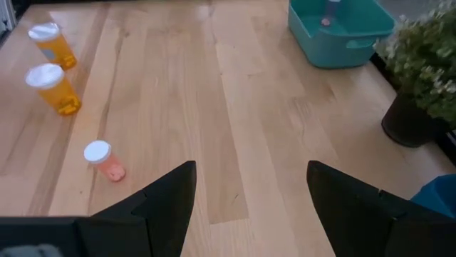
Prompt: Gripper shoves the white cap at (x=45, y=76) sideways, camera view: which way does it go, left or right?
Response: left

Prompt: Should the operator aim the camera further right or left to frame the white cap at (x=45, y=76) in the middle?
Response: left

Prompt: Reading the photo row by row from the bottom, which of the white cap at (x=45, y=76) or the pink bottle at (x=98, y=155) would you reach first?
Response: the pink bottle

